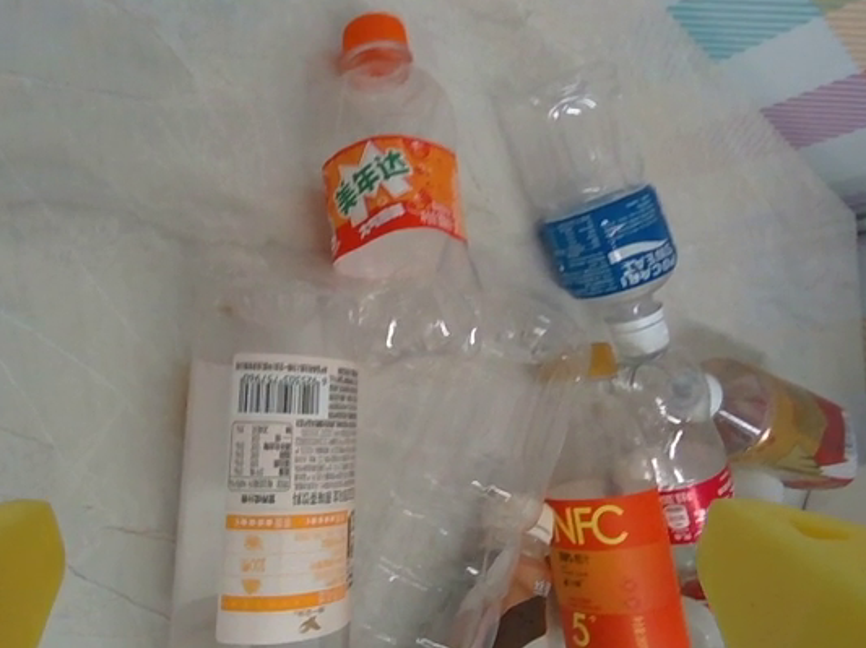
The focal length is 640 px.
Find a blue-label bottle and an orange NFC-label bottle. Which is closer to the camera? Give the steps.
Blue-label bottle: at (603, 234), depth ≈ 32.9 cm
Orange NFC-label bottle: at (614, 575), depth ≈ 29.2 cm
Depths: 29.2 < 32.9
Closer to the camera: orange NFC-label bottle
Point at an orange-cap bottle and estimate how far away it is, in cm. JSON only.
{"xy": [387, 169], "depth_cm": 24.5}
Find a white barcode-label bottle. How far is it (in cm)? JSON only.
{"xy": [278, 502], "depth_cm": 18.9}
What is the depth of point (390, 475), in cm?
28.2
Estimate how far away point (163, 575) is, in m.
0.219
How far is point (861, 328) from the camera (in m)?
0.690
